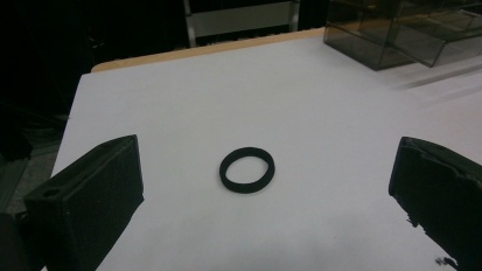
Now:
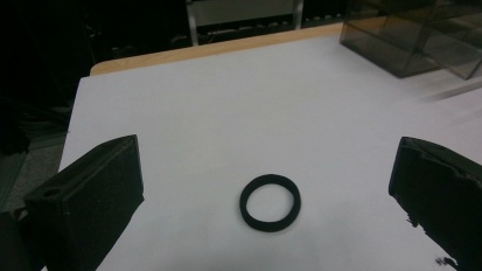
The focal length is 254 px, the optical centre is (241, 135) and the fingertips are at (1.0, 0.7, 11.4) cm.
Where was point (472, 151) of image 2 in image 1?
[435, 128]
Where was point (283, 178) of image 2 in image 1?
[259, 150]
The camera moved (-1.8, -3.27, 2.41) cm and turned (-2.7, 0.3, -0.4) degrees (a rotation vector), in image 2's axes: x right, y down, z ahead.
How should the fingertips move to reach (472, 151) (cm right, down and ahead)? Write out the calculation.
Match in image 1: (435, 128)
Lens distortion: small
Without the rotation = (435, 128) rotated by (2.7, -0.3, 0.4) degrees = (433, 117)
Shift in x = 433 − 472 = -39 px
Pixels from centre = 433 − 241 = 192 px
Depth = (focal length × move right − pixels from centre × move ahead) / shift = (254 × (-1.8) − 192 × 2.41) / (-39) = (-457.2 − 462.72) / (-39) = -919.92 / (-39) = 23.6 cm
Right of the camera = (x − centre x) × depth / focal length = (472 − 241) × 23.6 / 254 = 21.5 cm
Down from the camera = (y − centre y) × depth / focal length = (151 − 135) × 23.6 / 254 = 1.5 cm
From the fingertips = (right, down, depth) − fingertips = (21.5, 1.5, 23.6) − (1.0, 0.7, 11.4) = (20.5, 0.8, 12.2) cm
Is that point where the fingertips would close? no
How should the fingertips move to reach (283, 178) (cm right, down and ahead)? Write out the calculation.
Match in image 1: (259, 150)
Lens distortion: small
Without the rotation = (259, 150) rotated by (2.7, -0.3, 0.4) degrees = (258, 138)
Shift in y = 138 − 178 = -40 px
Pixels from centre = 138 − 135 = 3 px
Depth = (focal length × move down − pixels from centre × move ahead) / shift = (254 × (-3.27) − 3 × 2.41) / (-40) = (-830.58 − 7.23) / (-40) = -837.81 / (-40) = 20.9 cm
Right of the camera = (x − centre x) × depth / focal length = (283 − 241) × 20.9 / 254 = 3.5 cm
Down from the camera = (y − centre y) × depth / focal length = (178 − 135) × 20.9 / 254 = 3.5 cm
From the fingertips = (right, down, depth) − fingertips = (3.5, 3.5, 20.9) − (1.0, 0.7, 11.4) = (2.5, 2.8, 9.5) cm
Is that point where the fingertips would close? no
